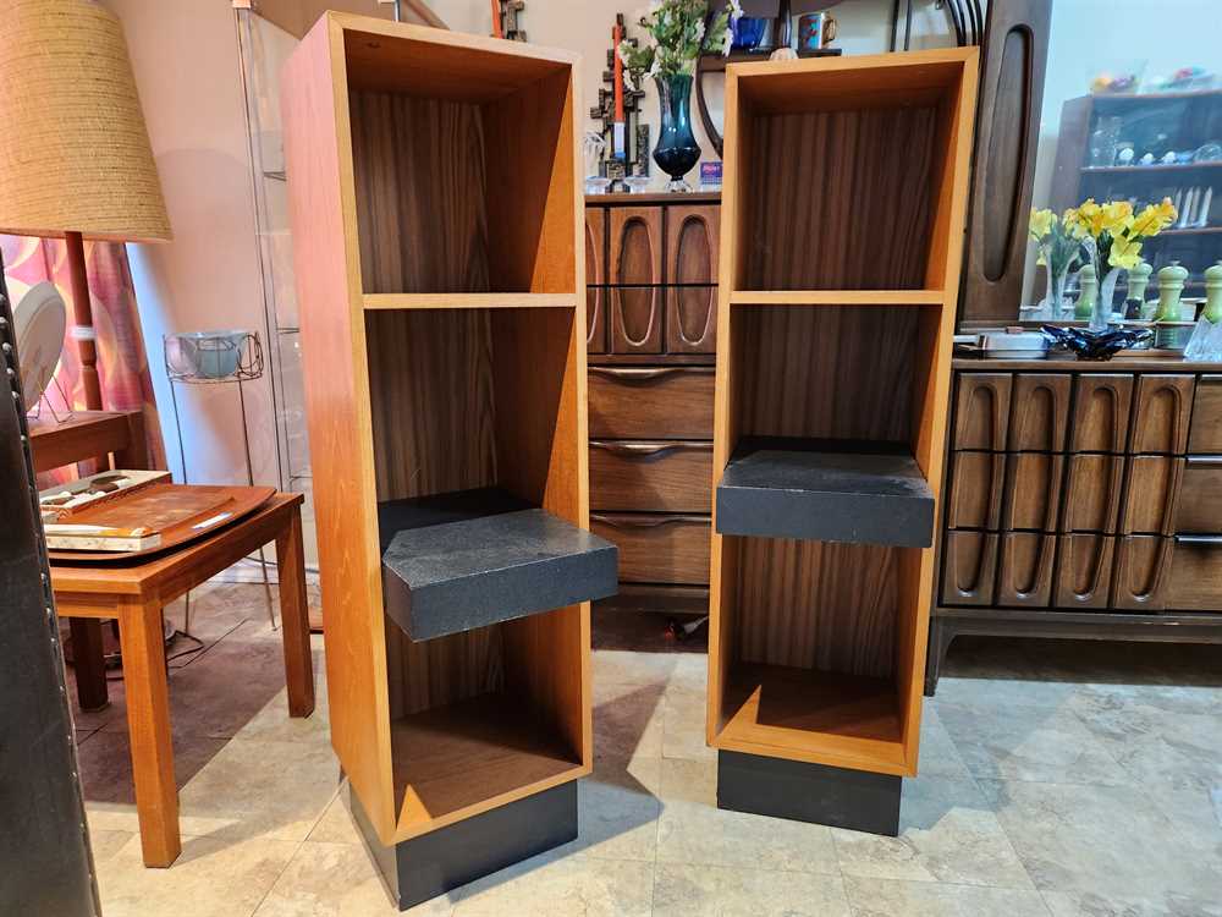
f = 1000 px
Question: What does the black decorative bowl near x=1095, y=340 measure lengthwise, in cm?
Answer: Approx. 22.7 centimetres.

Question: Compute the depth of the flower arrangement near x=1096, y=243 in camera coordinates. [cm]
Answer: Approx. 234.5 centimetres.

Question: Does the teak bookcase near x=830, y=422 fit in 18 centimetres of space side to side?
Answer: No.

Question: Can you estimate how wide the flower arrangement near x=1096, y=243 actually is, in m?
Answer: Approx. 0.337 metres.

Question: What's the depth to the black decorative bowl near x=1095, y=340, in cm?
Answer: Approx. 215.5 centimetres.

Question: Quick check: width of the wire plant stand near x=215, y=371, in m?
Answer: Approx. 0.223 metres.

